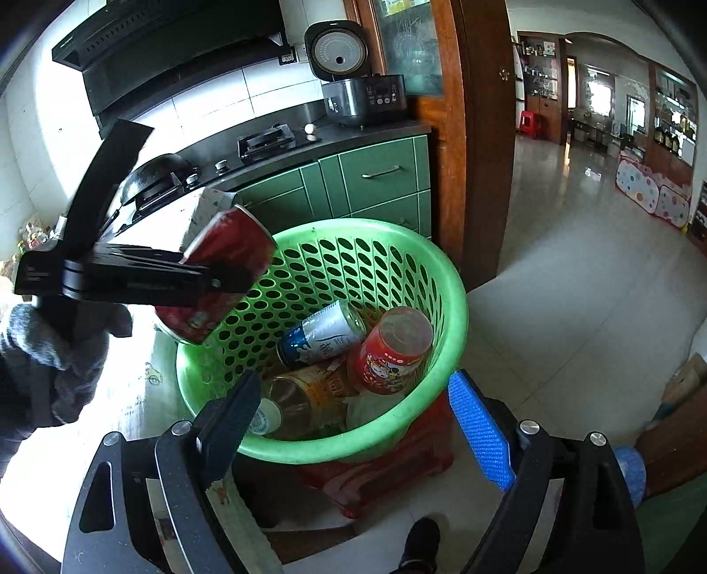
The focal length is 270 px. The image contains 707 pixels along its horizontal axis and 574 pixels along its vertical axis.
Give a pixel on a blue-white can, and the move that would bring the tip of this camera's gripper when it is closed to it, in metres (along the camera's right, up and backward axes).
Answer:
(323, 336), offset (-0.037, -0.006, -0.200)

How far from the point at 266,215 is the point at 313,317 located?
54.0cm

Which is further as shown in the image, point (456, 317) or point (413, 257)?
point (413, 257)

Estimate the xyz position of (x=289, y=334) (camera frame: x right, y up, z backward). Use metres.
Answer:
(-0.083, -0.043, -0.351)

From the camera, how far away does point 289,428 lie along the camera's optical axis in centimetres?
22.3

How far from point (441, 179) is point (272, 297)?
0.821 m

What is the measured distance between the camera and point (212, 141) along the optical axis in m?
0.928

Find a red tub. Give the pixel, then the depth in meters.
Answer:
(393,349), 0.247 meters

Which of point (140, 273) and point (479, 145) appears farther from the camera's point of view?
point (479, 145)

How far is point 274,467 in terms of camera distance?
791 mm

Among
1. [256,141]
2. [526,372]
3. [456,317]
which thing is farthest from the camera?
[526,372]

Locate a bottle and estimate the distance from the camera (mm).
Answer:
(301, 398), 238 mm

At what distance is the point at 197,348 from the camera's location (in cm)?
23.5

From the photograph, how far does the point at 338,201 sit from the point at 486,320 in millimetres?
784

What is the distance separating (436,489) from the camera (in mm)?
666

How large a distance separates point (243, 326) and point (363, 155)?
0.662 metres

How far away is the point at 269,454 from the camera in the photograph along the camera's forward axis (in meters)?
0.143

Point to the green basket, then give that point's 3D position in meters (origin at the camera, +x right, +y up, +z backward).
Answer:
(451,318), at (0.074, -0.013, -0.193)

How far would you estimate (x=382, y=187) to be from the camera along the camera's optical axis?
0.844 metres

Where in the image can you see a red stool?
[398, 464]

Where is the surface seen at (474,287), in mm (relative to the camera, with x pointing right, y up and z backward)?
(579, 66, -1204)

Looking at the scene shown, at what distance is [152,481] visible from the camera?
120 mm
